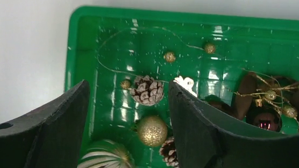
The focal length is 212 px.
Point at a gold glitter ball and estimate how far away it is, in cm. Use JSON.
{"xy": [153, 131], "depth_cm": 25.1}
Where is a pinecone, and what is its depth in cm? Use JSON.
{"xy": [147, 89], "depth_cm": 25.1}
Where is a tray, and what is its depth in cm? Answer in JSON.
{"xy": [73, 50], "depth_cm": 23.6}
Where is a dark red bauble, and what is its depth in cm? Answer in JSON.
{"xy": [263, 119], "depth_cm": 24.0}
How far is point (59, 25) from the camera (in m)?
0.30
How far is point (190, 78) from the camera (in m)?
0.28
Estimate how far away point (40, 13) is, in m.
0.30
